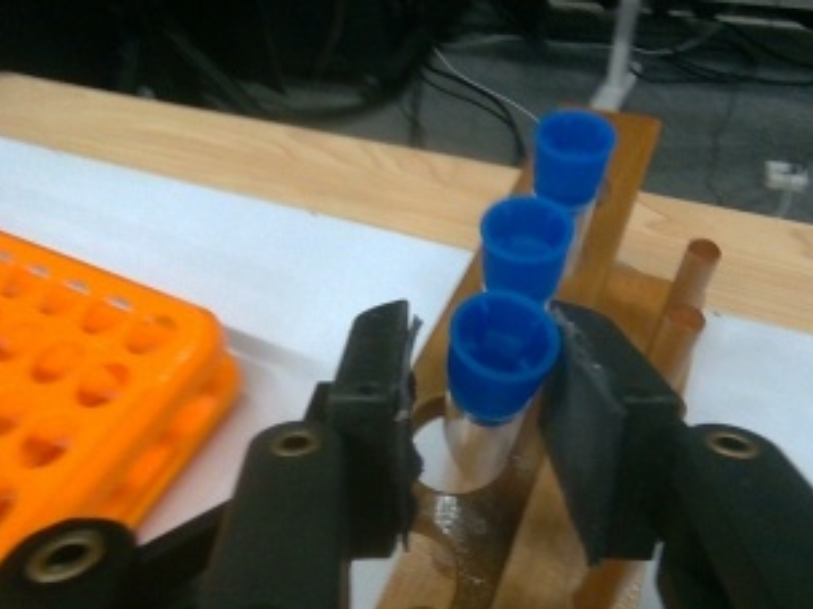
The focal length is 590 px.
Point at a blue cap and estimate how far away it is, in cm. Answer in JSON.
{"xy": [503, 328], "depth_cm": 7.8}
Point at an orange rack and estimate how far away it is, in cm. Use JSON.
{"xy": [46, 379], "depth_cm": 19.2}
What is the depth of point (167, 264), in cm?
29.5
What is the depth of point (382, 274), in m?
0.277
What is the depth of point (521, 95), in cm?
158.3
